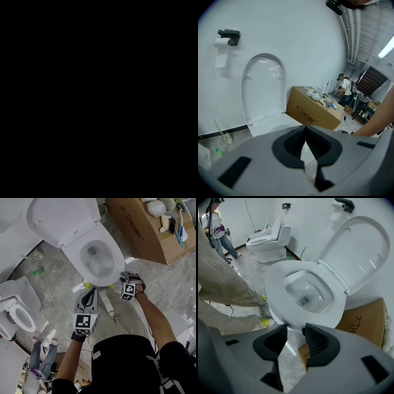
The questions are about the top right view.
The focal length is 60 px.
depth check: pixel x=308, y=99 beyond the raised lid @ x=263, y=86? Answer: Yes
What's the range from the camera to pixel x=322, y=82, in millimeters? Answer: 1509 mm
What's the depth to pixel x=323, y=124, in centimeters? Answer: 57.6 cm
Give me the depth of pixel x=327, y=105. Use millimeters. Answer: 669 mm
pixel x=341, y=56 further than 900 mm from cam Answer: Yes
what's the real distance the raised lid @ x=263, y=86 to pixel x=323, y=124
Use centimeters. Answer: 69.8 cm
